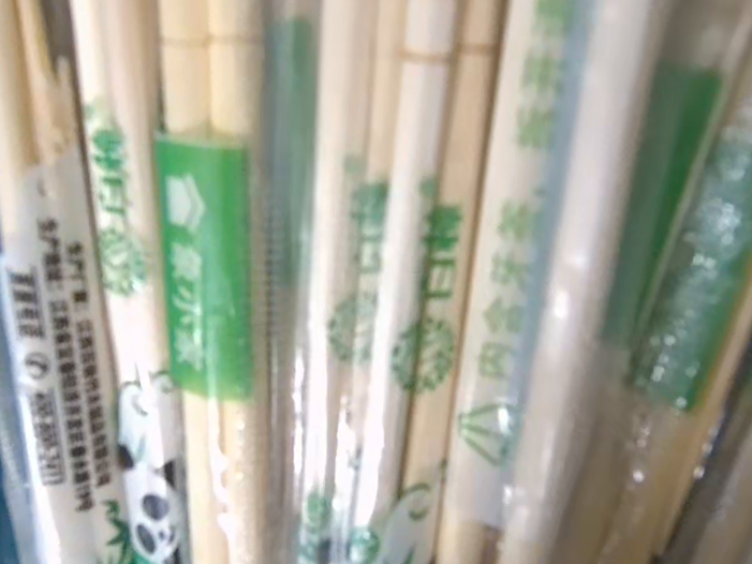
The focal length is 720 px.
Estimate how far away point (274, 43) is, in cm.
7.0
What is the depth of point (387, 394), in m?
0.07
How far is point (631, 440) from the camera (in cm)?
7.8
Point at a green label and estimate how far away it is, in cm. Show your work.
Pixel: (203, 174)
Edge pixels: (201, 141), (212, 397)
Size in the image = √((212 − 201)² + (397 − 141)²) = 256 px
Physical size ≈ 2.6 cm
Depth = focal length × physical size / size in the image = 720 × 2.6 / 256 = 7.3 cm
